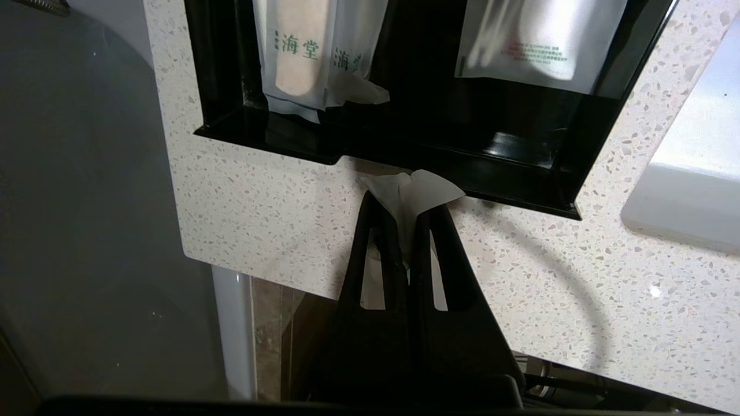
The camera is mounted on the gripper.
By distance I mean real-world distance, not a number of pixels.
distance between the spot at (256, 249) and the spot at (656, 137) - 286 millimetres
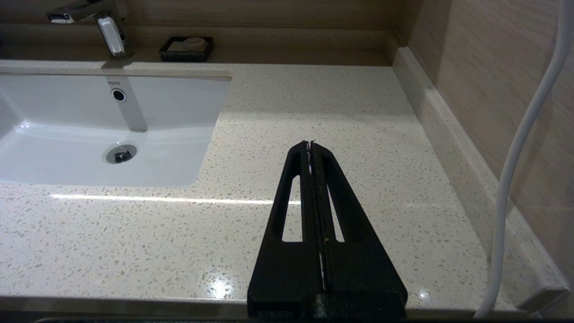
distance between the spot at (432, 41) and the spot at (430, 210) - 236 millimetres
